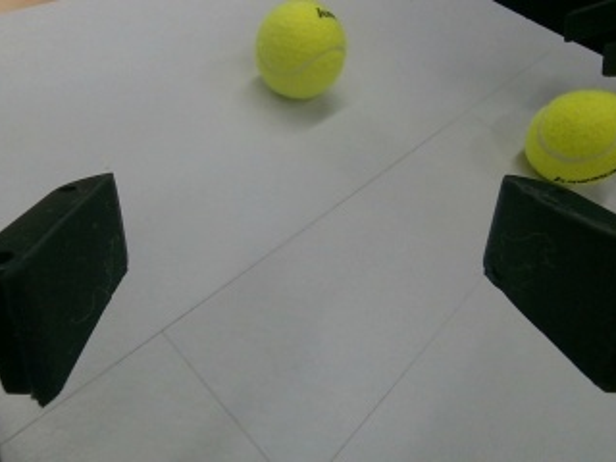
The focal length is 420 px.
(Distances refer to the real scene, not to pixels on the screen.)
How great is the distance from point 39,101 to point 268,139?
15.2 centimetres

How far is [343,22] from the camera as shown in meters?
0.415

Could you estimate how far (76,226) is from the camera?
0.074 metres

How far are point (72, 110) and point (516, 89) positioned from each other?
15.13 inches

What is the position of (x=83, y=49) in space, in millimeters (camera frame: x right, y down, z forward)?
(-171, -139, 305)

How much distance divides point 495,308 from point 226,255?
0.154 metres

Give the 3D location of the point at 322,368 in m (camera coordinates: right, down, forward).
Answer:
(0.006, 0.064, 0.196)

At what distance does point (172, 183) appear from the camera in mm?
241

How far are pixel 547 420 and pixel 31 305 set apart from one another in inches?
9.06

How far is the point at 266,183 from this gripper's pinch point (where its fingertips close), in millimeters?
155

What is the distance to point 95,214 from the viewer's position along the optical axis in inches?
3.21

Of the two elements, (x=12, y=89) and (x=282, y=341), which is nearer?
(x=282, y=341)

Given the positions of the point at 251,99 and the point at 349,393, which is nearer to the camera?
the point at 349,393

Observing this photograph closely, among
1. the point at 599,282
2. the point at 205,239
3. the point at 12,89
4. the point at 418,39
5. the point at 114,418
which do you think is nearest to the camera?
the point at 599,282

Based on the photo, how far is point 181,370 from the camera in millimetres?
179

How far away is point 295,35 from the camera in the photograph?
0.273 m

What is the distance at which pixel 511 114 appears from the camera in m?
0.378

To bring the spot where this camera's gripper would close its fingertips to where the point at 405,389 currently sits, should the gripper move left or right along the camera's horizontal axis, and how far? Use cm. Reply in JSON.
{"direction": "right", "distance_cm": 4.9}

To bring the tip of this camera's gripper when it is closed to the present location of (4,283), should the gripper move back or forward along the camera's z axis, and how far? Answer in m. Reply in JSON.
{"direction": "back", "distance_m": 0.049}

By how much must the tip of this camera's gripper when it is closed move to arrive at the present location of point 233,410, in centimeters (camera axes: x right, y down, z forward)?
(-2.9, 8.1, 6.7)

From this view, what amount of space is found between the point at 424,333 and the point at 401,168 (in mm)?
124

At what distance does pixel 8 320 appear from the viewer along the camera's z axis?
0.200ft

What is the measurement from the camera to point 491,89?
398mm

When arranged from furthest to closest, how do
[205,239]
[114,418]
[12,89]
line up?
[12,89]
[205,239]
[114,418]

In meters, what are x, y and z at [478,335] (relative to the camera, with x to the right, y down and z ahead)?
(0.090, 0.056, 0.229)

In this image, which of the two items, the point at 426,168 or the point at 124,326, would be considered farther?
the point at 426,168

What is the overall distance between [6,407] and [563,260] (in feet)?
0.626
